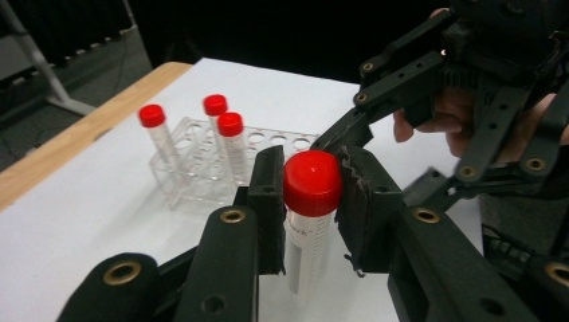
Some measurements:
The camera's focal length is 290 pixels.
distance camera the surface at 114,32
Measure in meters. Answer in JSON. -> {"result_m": 2.246}
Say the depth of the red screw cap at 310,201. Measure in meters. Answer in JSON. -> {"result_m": 0.084}
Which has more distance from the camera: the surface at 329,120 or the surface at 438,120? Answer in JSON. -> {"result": "surface at 329,120"}
